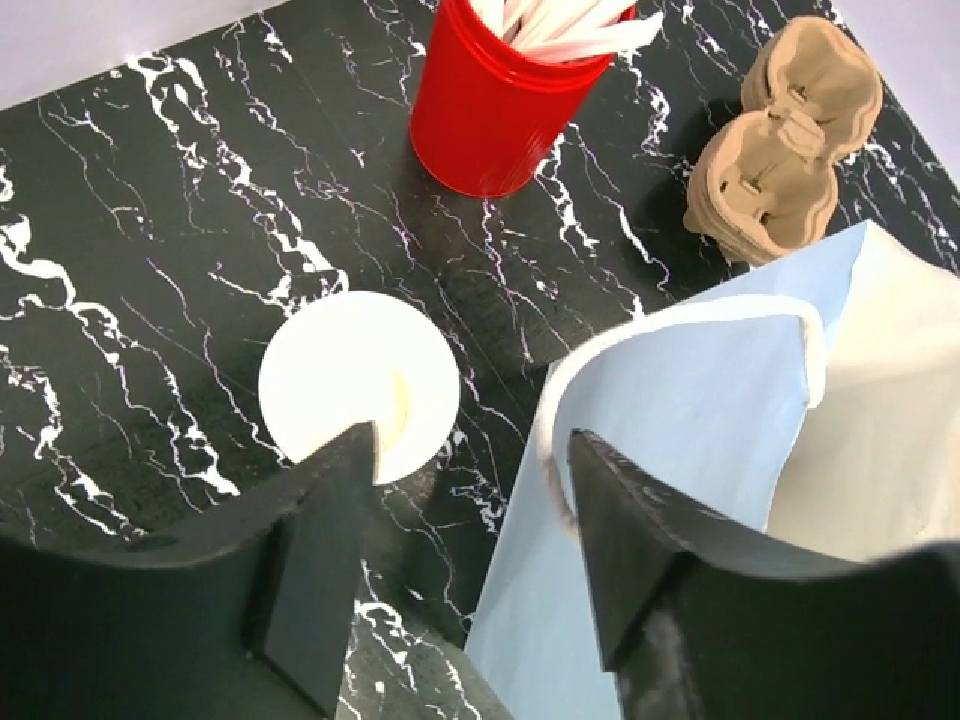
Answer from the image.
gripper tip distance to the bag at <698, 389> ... 109 millimeters
